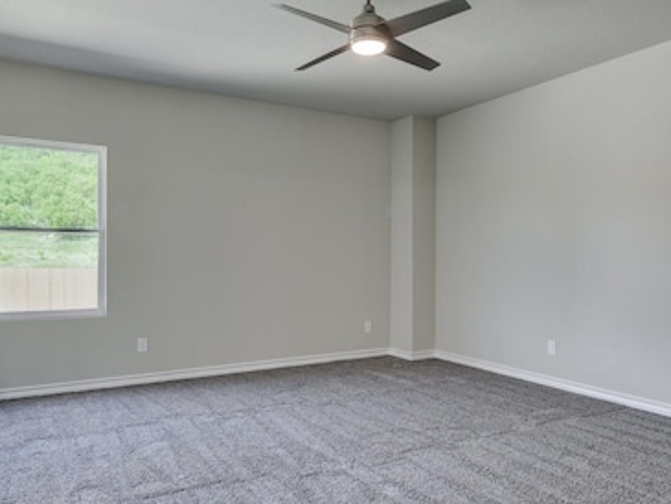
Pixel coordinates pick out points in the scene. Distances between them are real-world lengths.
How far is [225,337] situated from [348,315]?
4.78 feet

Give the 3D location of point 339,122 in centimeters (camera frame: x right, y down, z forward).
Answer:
(5, -146, 632)

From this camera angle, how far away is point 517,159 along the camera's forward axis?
541 cm

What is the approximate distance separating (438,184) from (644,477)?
399 centimetres

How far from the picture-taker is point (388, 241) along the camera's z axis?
21.8 feet

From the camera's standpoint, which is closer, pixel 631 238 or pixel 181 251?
pixel 631 238

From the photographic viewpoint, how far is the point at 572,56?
4.45m

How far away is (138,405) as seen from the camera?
4.49 m

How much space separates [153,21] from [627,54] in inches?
142

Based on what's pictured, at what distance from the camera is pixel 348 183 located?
6354 millimetres

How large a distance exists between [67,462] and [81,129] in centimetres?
291

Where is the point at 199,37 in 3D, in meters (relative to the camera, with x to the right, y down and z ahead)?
(-0.99, -1.57, 4.16)

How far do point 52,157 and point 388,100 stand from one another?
3.18m

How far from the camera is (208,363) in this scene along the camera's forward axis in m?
5.54

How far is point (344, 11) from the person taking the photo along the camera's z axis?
369 centimetres

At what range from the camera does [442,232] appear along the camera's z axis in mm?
6356

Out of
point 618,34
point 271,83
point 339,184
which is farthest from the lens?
point 339,184

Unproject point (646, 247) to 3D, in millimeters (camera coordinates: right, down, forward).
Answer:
(2442, -37, 4307)

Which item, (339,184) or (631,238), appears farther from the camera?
(339,184)

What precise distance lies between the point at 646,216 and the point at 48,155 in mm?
4967

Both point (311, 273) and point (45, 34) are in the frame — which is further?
point (311, 273)

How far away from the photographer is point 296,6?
3.62 metres

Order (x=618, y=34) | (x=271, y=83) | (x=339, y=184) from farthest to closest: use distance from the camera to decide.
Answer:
(x=339, y=184)
(x=271, y=83)
(x=618, y=34)
